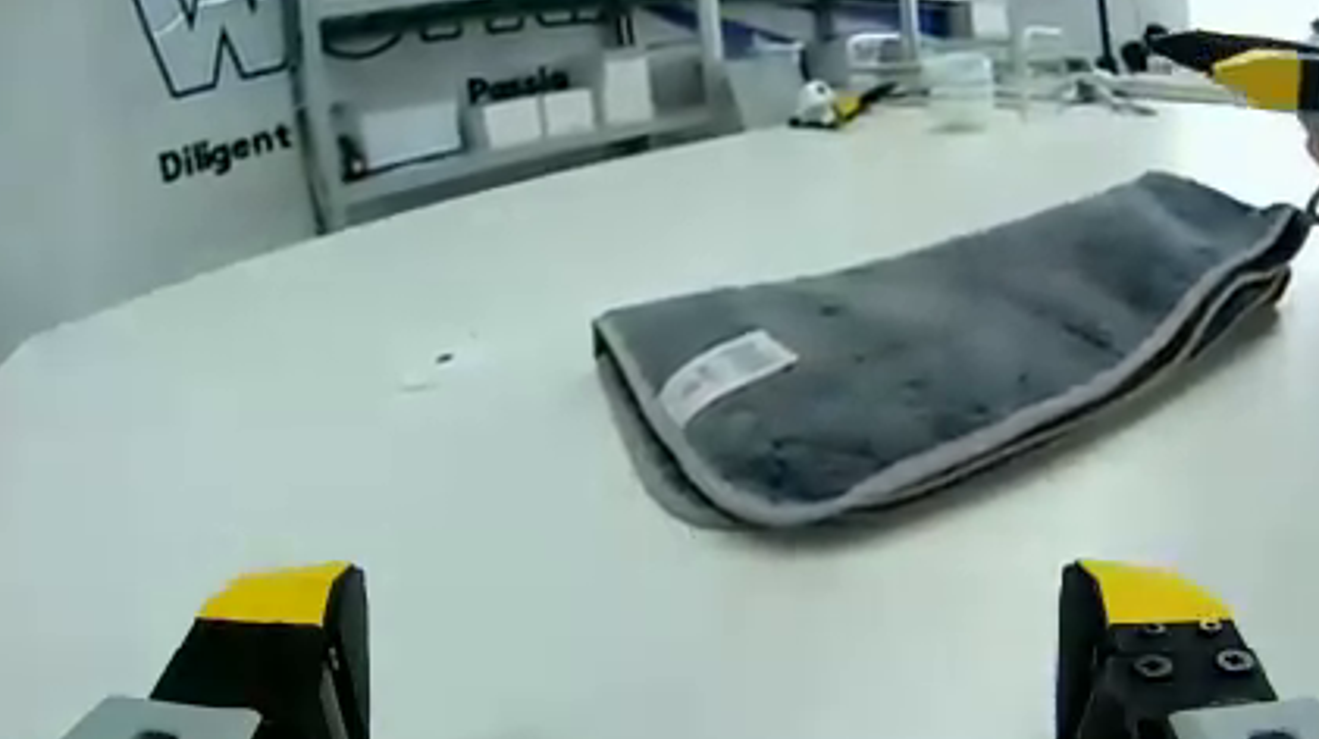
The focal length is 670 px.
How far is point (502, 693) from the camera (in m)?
0.139
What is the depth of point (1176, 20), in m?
4.762
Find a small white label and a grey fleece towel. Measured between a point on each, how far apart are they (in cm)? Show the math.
Small white label: pixel (753, 355), depth ≈ 25.1 cm
Grey fleece towel: pixel (831, 396), depth ≈ 22.3 cm
Difference in the image plane ≈ 2.8 cm
Depth difference = 25.1 − 22.3 = 2.8 cm
Total distance = √(difference in the image plane² + depth difference²) = √(2.8² + 2.8²) = 4.0 cm
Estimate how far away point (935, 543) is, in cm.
17.8
